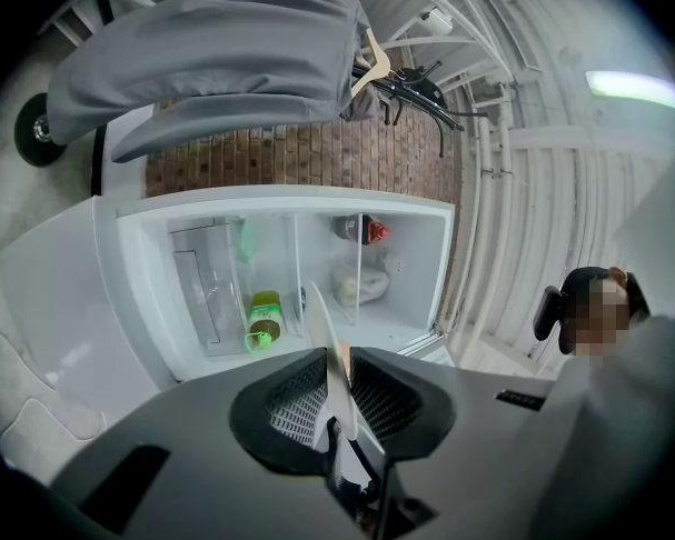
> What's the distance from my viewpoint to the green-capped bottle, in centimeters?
It's 48.2cm away.
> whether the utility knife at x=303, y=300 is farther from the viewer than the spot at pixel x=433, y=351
I don't see any utility knife in this image.
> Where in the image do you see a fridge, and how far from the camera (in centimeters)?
x=286, y=281, 74.6cm
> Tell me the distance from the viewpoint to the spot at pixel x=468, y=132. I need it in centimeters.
Approximately 101.1cm.
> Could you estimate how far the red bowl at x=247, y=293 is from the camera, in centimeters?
I can't answer that: there isn't a red bowl in the photo.
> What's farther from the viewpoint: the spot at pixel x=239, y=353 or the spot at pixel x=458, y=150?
The farther one is the spot at pixel x=458, y=150.
